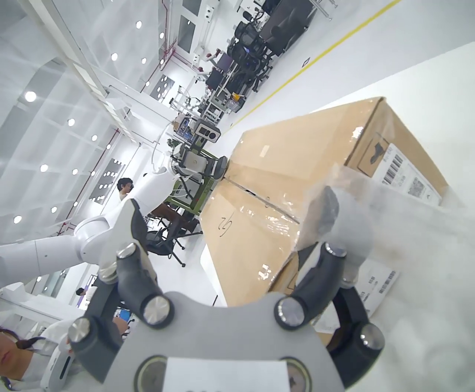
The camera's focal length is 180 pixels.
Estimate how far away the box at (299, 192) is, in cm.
22.9
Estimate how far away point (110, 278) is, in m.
0.073
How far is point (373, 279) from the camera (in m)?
0.182
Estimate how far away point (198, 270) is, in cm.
206.7
